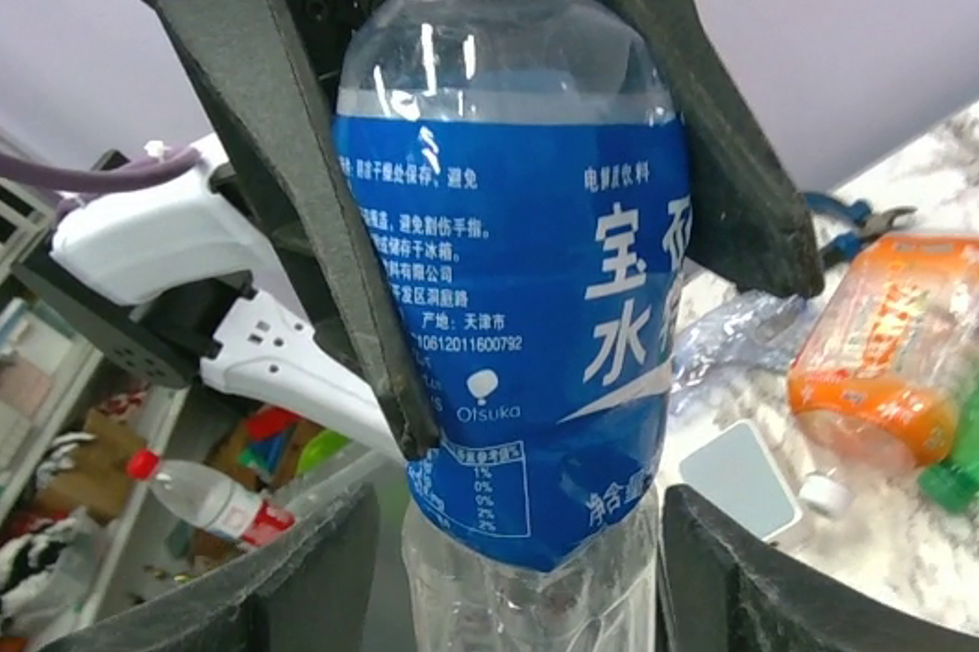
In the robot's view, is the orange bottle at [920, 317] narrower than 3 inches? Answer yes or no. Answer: No
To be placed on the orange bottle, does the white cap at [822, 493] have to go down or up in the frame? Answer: up
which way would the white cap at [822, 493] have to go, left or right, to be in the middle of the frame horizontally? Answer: left
